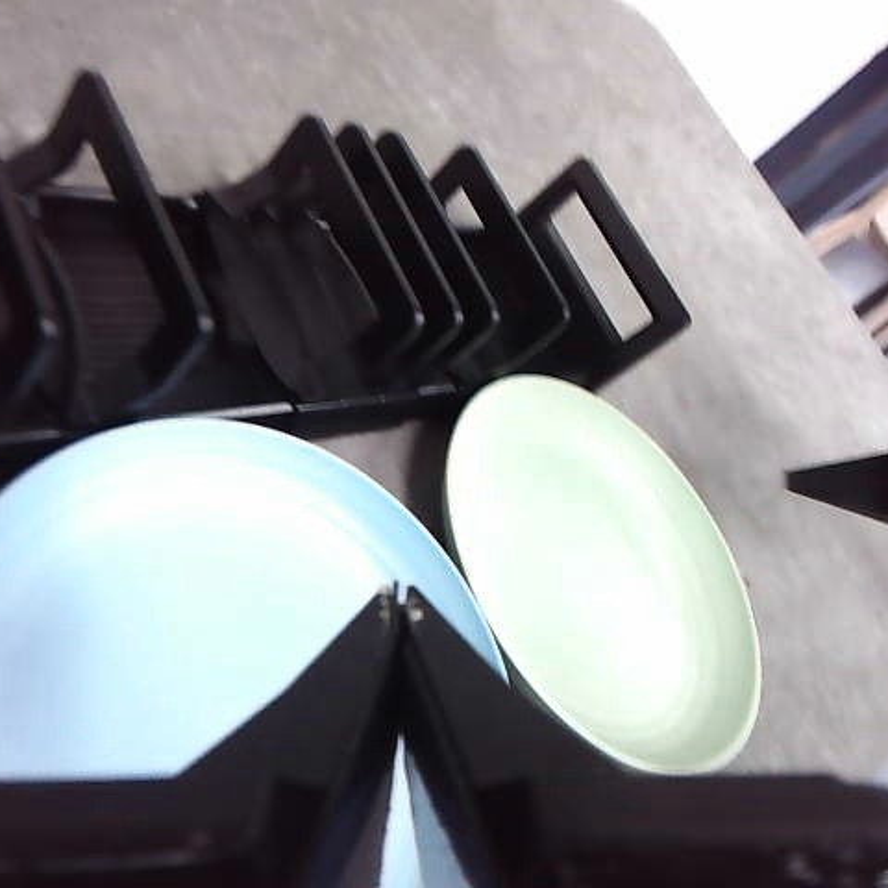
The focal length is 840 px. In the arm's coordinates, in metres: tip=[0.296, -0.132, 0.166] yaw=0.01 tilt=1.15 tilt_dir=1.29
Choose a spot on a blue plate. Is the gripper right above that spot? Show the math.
Blue plate: pixel (145, 594)
Spot straight below the gripper: (93, 853)
Gap right in the picture ≈ -0.002 m
Gap up in the picture ≈ 0.079 m
Picture right, in the arm's axes = (cos(yaw), sin(yaw)) = (cos(0.01), sin(0.01)) = (1.000, 0.010)
Picture up, in the arm's axes = (-sin(yaw), cos(yaw)) = (-0.010, 1.000)
Move = gap right × picture right + gap up × picture up = -0.002 × (1.000, 0.010) + 0.079 × (-0.010, 1.000) = (-0.003, 0.079) m
New position = tip + move = (0.296, -0.132) + (-0.003, 0.079) = (0.293, -0.053) m
Length of the move = √((-0.003)² + 0.079²) = 0.079 m
Lined up (within 0.02 m)? 0.079 ≥ 0.02, so no
